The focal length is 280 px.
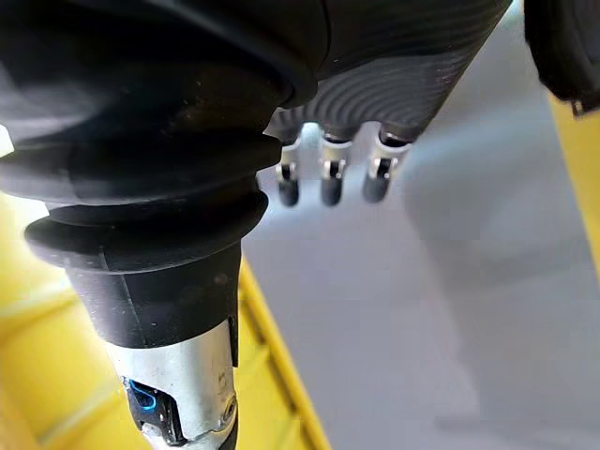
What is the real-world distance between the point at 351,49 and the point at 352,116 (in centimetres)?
3.1

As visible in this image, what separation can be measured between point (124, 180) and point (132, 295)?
0.03m

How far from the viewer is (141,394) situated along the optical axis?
0.256 feet

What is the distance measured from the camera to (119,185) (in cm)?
4.7

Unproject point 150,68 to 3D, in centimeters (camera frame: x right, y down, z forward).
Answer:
(-2.2, -2.6, 4.3)

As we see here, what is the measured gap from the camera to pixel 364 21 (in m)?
0.06

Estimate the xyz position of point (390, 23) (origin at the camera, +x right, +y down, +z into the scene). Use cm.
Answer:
(2.1, -4.6, 6.1)

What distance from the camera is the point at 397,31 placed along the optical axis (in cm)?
6.1

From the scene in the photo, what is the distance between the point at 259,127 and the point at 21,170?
48 millimetres

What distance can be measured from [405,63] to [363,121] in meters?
0.03

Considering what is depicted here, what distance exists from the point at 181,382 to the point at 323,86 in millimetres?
96

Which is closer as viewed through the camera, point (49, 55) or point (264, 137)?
point (49, 55)

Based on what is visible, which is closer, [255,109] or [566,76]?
[255,109]

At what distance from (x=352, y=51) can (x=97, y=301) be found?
0.283ft

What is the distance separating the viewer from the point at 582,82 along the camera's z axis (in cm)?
10.2

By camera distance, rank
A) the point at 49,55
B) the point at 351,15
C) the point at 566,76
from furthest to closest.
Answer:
the point at 566,76, the point at 351,15, the point at 49,55

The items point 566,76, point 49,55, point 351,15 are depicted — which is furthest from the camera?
point 566,76

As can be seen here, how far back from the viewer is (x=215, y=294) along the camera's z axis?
3.05 inches

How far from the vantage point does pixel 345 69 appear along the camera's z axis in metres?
0.08

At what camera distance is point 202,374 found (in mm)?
82

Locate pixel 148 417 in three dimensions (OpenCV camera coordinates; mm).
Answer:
(-41, 52, 81)

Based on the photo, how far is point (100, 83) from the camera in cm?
4.2

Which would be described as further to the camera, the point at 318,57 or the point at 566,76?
the point at 566,76
